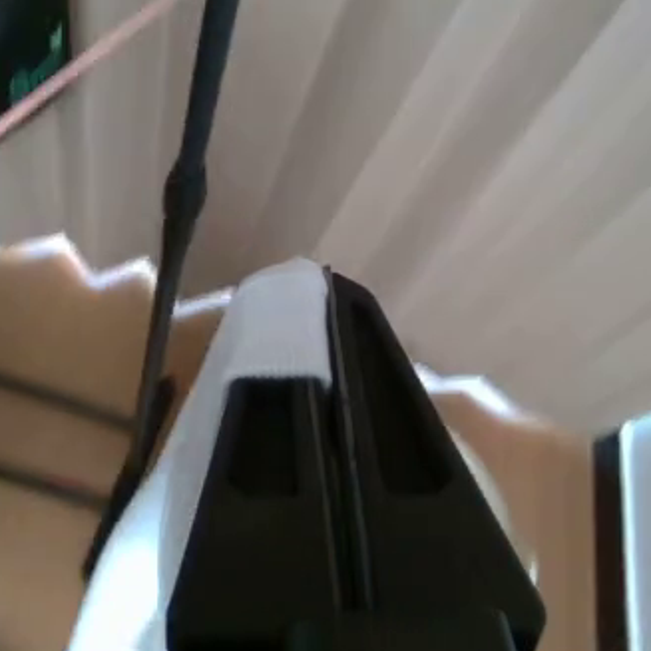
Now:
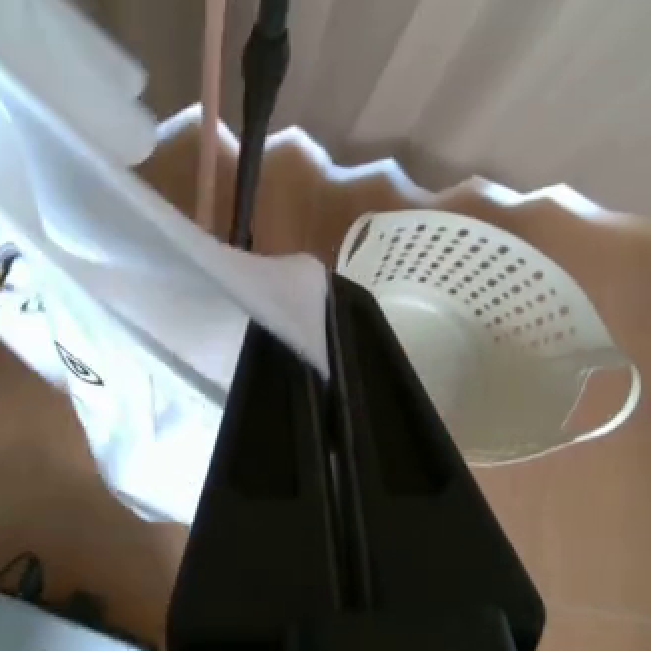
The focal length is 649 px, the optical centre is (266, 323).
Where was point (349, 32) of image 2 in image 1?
[289, 211]
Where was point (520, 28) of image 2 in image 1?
[438, 228]
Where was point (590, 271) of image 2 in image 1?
[501, 466]
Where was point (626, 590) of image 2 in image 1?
out of view
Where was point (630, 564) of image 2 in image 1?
out of view
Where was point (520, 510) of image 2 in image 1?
out of view
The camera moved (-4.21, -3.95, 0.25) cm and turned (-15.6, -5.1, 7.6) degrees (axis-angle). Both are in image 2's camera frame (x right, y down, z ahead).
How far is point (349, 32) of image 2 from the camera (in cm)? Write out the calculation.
Match in image 1: (289, 211)
Lens distortion: small
With the camera's turn undone = (289, 211) rotated by (15.6, 5.1, -7.6) degrees = (323, 8)
Parallax in x = 323 − 349 = -26 px
Pixels from centre = 323 − 266 = 57 px
Depth = (focal length × move right − pixels from centre × move ahead) ÷ parallax = (649 × (-4.21) − 57 × 0.25) ÷ (-26) = (-2732.29 − 14.25) ÷ (-26) = -2746.54 ÷ (-26) = 105.6 cm
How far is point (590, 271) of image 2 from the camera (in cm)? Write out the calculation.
Match in image 1: (501, 466)
Lens distortion: small
With the camera's turn undone = (501, 466) rotated by (15.6, 5.1, -7.6) degrees = (570, 253)
Parallax in x = 570 − 590 = -20 px
Pixels from centre = 570 − 266 = 304 px
Depth = (focal length × move right − pixels from centre × move ahead) ÷ parallax = (649 × (-4.21) − 304 × 0.25) ÷ (-20) = (-2732.29 − 76) ÷ (-20) = -2808.29 ÷ (-20) = 140.4 cm
